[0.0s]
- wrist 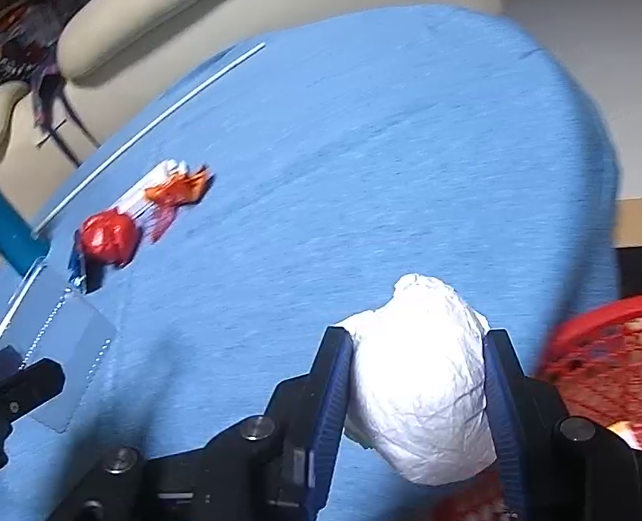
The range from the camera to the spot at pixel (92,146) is 930 millimeters.
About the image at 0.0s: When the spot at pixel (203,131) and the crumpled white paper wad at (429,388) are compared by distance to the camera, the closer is the crumpled white paper wad at (429,388).
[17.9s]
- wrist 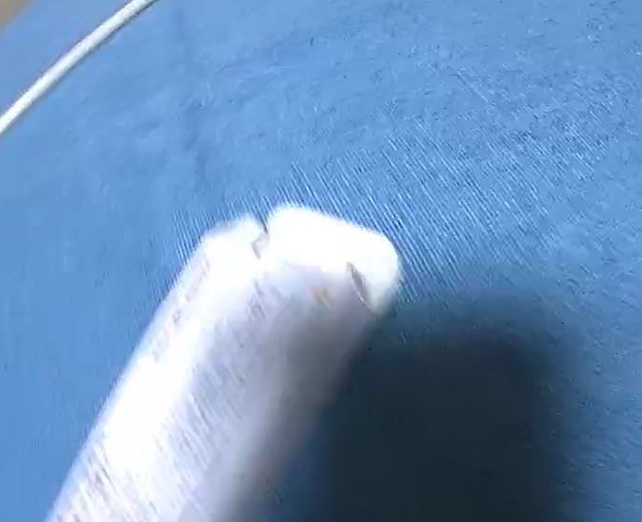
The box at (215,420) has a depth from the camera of 139 millimeters.
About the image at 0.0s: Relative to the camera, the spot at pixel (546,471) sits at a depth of 64 millimeters.
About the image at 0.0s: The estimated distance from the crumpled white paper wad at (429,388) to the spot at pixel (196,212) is 374 millimeters.
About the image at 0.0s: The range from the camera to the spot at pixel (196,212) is 440 millimeters.
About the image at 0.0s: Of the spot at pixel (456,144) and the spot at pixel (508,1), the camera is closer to the spot at pixel (456,144).
